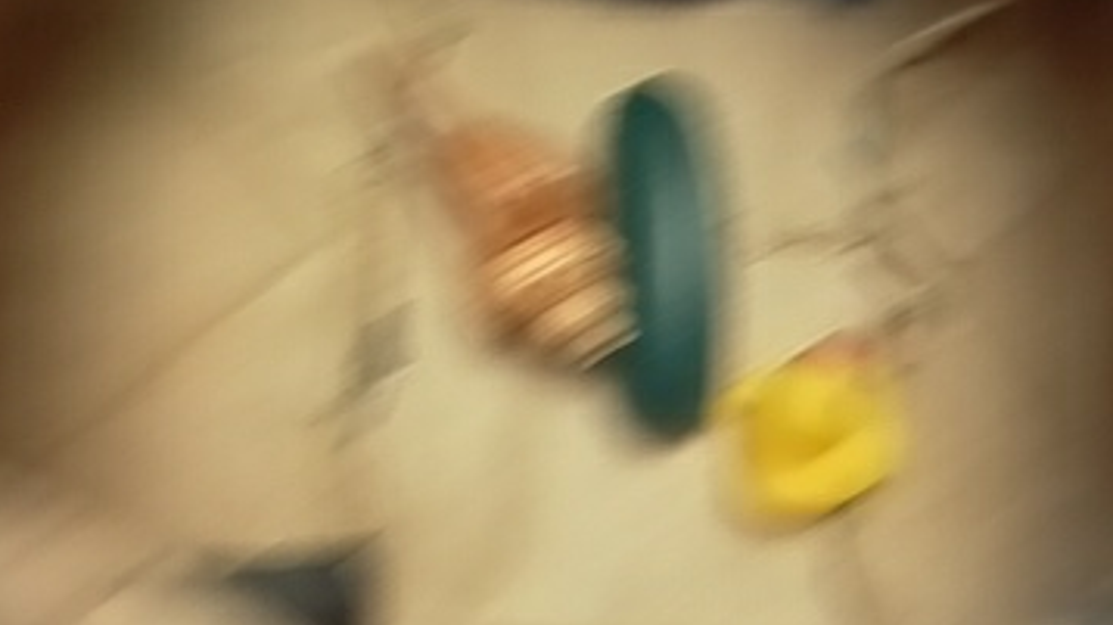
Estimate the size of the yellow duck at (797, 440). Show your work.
Physical size ≈ 4.0 cm
Edges: (735, 472), (893, 393)
Size in the image = √((893 − 735)² + (472 − 393)²) = 177 px
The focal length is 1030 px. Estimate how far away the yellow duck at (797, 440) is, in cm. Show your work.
Distance from the camera = focal length × physical size / size in the image = 1030 × 4.0 / 177 = 23.3 cm
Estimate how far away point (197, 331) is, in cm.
21.1
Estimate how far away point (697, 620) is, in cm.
21.7
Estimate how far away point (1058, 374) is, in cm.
22.9
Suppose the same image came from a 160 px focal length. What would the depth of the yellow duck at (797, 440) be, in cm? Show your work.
Distance from the camera = focal length × physical size / size in the image = 160 × 4.0 / 177 = 3.6 cm
